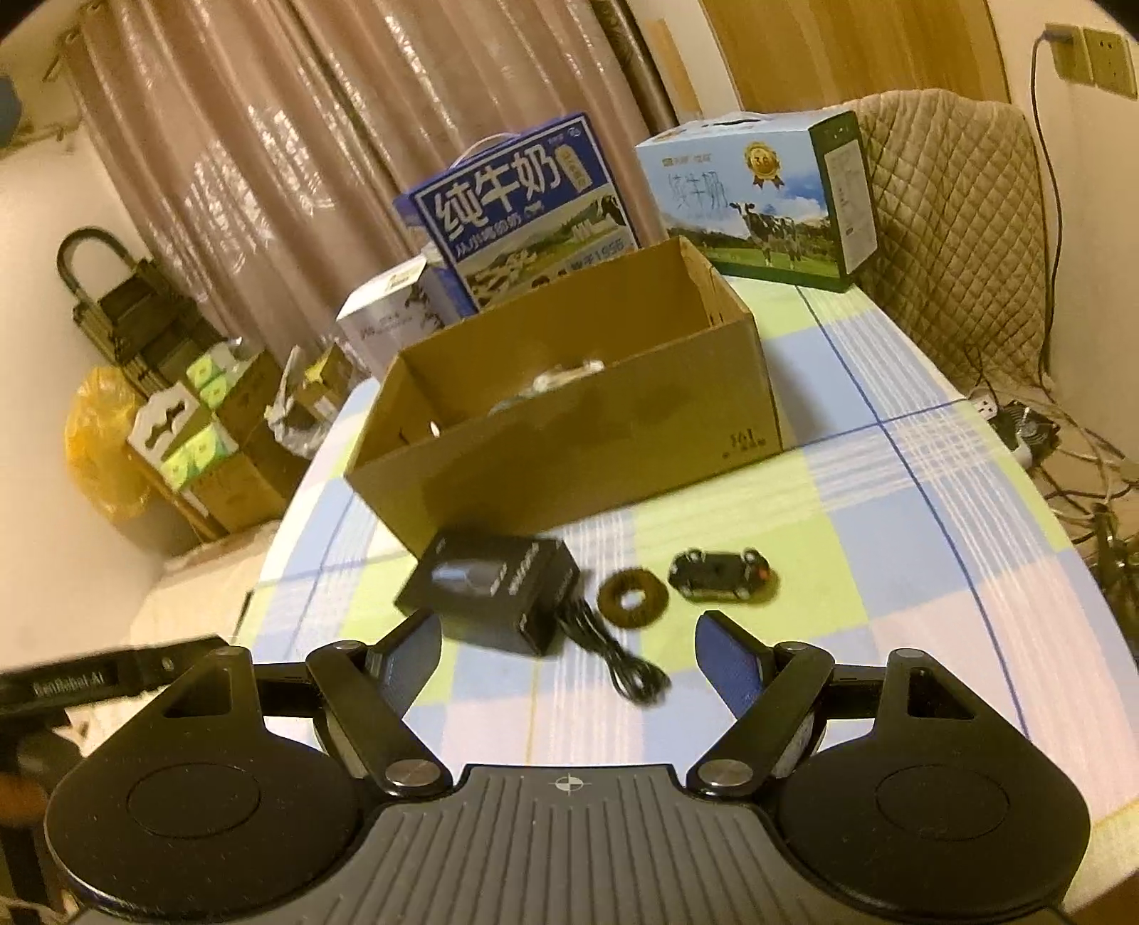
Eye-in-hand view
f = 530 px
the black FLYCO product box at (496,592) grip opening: 8.5 cm
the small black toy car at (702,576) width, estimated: 3.1 cm
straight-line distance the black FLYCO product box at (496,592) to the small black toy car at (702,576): 14.2 cm
